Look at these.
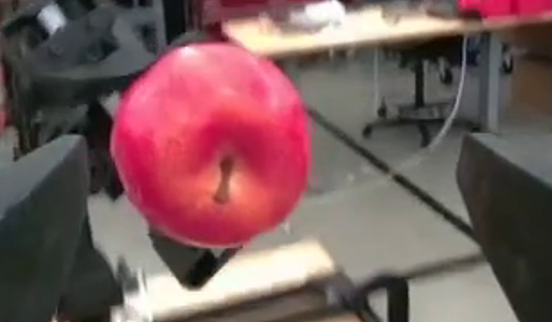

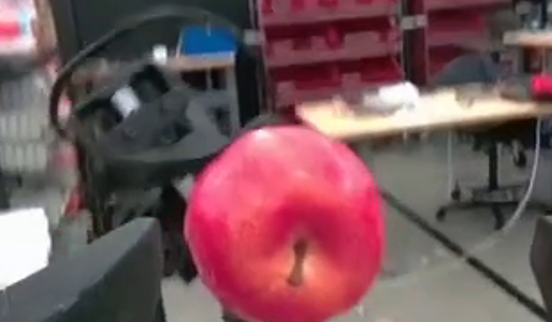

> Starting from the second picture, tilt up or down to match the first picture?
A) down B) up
A
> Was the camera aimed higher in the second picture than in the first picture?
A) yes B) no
A
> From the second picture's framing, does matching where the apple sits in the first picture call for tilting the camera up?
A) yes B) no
B
